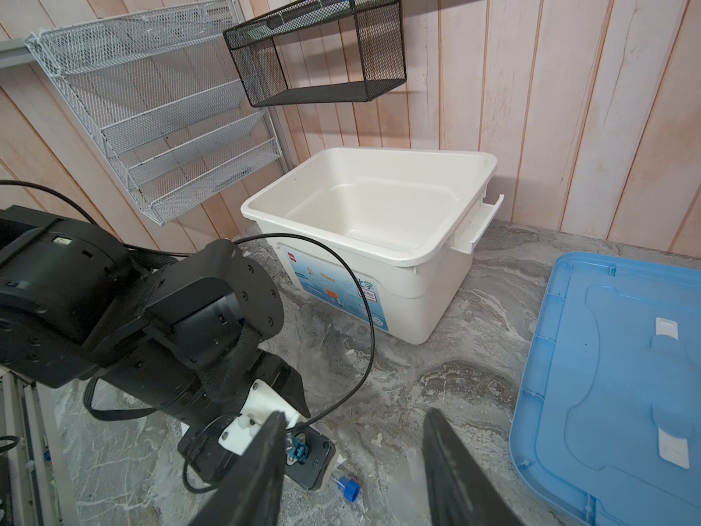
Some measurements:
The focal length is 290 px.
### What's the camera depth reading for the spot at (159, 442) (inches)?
~15.5 inches

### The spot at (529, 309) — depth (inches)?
~16.0 inches

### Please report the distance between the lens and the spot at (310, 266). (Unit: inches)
~17.2 inches

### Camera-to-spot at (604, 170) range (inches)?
~16.7 inches

